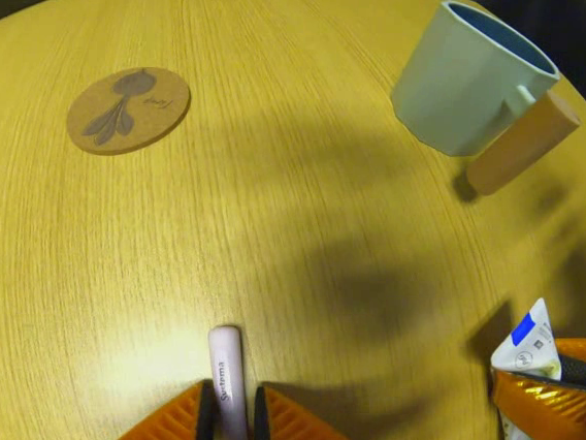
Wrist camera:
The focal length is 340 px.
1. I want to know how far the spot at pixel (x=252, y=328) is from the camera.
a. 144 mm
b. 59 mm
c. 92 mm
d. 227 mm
a
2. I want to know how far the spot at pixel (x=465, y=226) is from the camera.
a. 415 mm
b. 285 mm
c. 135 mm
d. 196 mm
d
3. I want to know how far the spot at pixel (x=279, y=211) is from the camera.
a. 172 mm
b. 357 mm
a
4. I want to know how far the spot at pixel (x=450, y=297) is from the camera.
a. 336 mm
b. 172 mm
b
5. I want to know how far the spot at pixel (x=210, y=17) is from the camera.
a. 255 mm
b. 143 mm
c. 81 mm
a
